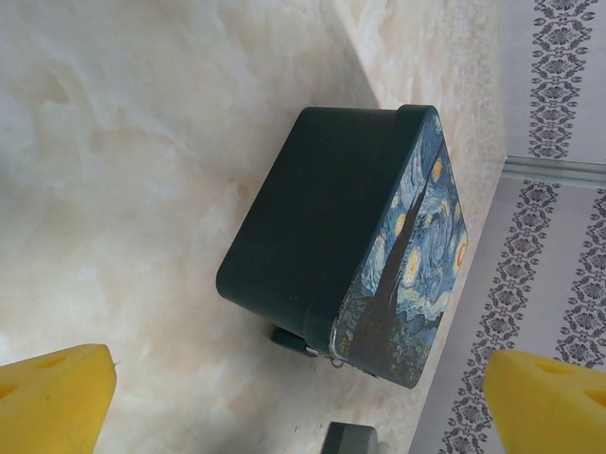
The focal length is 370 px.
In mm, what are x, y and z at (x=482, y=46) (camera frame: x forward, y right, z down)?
(478, 241, -238)

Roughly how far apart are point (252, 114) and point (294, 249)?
7.2 centimetres

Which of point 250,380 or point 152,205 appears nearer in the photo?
point 152,205

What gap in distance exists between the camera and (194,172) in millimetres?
168

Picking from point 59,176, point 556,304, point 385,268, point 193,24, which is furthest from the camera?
point 556,304

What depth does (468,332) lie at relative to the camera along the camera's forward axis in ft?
2.492

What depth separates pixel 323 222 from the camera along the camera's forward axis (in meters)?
0.175

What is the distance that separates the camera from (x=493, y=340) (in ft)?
2.410

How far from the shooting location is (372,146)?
0.592 feet

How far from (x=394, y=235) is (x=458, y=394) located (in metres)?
0.692

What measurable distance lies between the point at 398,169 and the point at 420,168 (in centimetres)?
2.2

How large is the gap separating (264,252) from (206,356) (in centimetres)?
6.8

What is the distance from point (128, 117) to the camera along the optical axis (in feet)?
0.457

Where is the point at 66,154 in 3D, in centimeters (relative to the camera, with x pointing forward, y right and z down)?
(12.5, -7.8, -2.6)

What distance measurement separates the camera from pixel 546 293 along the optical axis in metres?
0.726

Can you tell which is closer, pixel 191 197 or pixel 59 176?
pixel 59 176

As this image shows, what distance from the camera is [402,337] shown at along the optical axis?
0.726 ft

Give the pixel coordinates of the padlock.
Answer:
(293,339)
